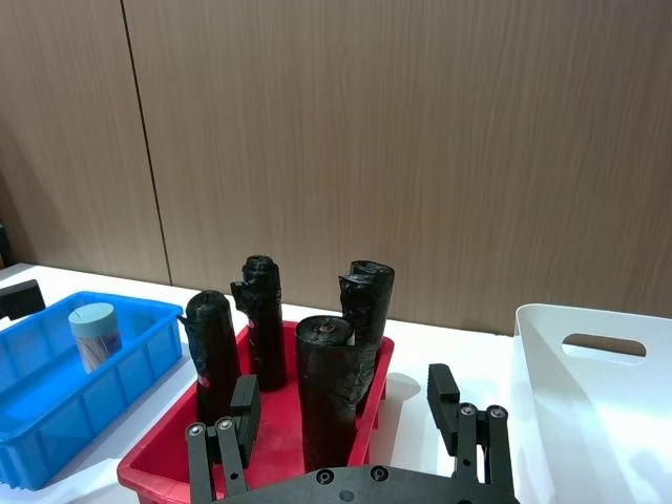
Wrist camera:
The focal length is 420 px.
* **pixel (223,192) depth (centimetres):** 66
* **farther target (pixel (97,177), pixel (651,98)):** pixel (97,177)
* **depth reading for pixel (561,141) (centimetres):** 49
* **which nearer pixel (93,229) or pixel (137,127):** pixel (137,127)
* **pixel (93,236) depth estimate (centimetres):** 79
